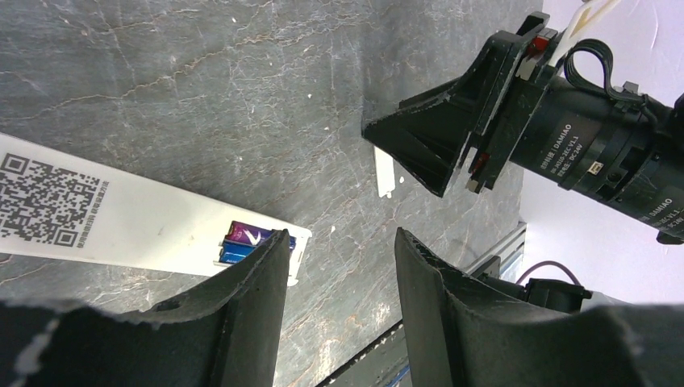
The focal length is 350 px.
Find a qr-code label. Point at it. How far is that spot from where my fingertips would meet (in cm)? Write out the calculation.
Where the fingertips would meet: pixel (342, 239), depth ≈ 14.9 cm
Qr-code label: pixel (51, 197), depth ≈ 11.3 cm
Forward = object depth - fingertip depth = 11.3 - 14.9 = -3.6 cm
Right of the fingertips ≈ -9.5 cm
Down from the fingertips ≈ -1.8 cm
Total distance = √(forward² + right² + down²) = √((-3.6)² + (-9.5)² + (-1.8)²) = 10.3 cm
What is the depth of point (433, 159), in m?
0.23
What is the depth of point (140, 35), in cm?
14.5
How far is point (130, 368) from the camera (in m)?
0.04
